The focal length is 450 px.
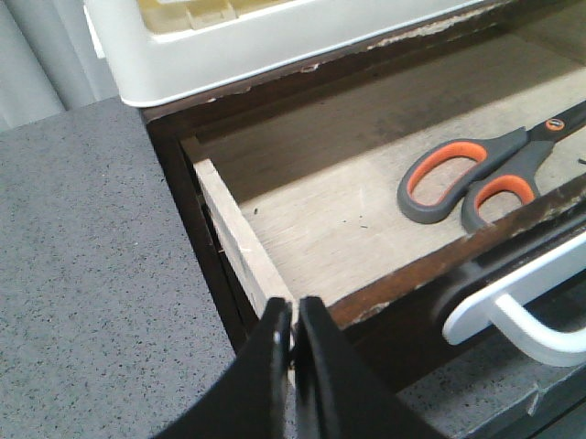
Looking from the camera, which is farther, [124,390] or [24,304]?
[24,304]

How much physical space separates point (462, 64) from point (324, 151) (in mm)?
152

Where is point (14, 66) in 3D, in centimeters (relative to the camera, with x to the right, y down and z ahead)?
(-37.5, -18.1, 61.2)

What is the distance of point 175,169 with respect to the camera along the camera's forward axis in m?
0.226

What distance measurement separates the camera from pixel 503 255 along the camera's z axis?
16.0 centimetres

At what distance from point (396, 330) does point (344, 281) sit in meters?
0.085

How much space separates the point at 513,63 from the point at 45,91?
23.73 inches

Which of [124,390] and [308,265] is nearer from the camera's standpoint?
[308,265]

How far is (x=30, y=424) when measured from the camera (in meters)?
0.326

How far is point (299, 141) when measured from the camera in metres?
0.315

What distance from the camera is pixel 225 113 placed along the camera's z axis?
0.220 m

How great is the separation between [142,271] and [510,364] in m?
0.313

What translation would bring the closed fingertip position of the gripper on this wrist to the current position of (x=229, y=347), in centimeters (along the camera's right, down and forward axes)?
(-5.0, 8.1, 23.6)

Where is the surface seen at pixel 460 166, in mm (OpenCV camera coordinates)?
(109, -23, 296)

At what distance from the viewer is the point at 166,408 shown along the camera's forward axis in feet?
1.061

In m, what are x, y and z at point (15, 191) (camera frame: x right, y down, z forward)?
(-0.330, -0.012, 0.540)

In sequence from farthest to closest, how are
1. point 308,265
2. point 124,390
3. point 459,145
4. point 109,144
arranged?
point 109,144, point 124,390, point 459,145, point 308,265

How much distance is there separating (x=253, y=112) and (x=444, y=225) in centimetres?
12.9

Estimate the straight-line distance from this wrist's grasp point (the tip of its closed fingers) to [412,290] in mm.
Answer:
48

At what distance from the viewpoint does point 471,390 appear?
301 mm

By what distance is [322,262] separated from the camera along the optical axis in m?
0.248

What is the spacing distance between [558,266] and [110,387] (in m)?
0.312

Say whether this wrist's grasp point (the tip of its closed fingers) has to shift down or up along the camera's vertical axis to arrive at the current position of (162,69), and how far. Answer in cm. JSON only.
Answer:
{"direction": "up", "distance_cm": 9.2}

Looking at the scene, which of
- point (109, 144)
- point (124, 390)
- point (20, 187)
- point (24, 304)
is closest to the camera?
point (124, 390)

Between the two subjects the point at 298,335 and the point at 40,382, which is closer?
the point at 298,335

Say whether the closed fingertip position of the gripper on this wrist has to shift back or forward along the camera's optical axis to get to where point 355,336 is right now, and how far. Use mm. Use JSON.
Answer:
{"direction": "forward", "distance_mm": 27}

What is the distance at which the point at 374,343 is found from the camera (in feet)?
0.502
